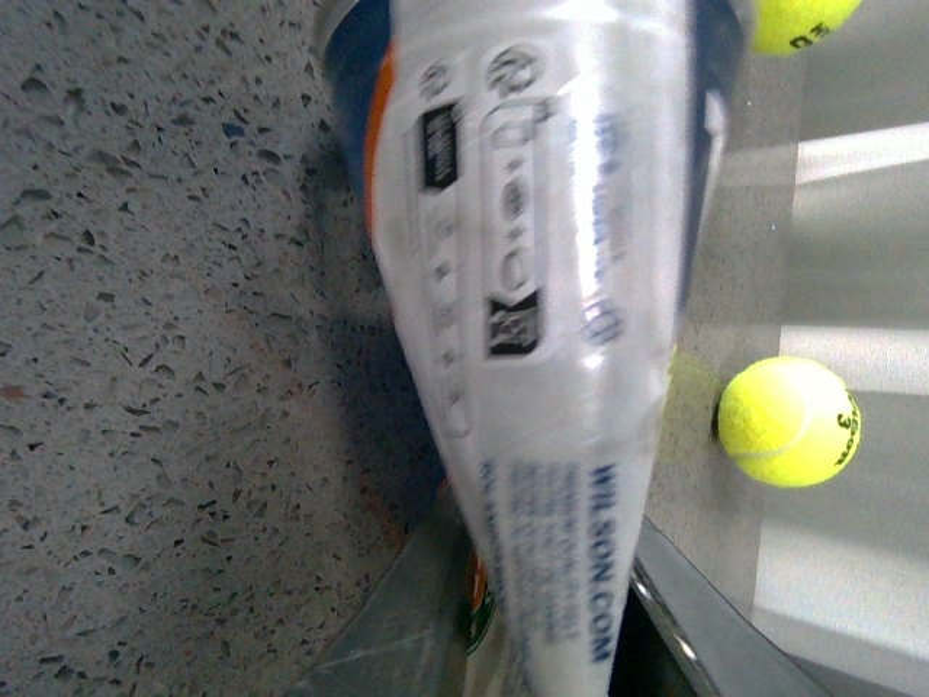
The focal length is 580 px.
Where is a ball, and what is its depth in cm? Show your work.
Location: (788, 414)
Edges: (789, 357), (789, 487)
Apparent size = 487 - 357 = 130 px
True size ≈ 6.5 cm
Depth = focal length * true size / apparent size = 580 * 6.5 / 130 = 29.0 cm
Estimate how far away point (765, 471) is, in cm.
29.1
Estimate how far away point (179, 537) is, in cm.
10.1
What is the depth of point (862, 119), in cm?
42.2
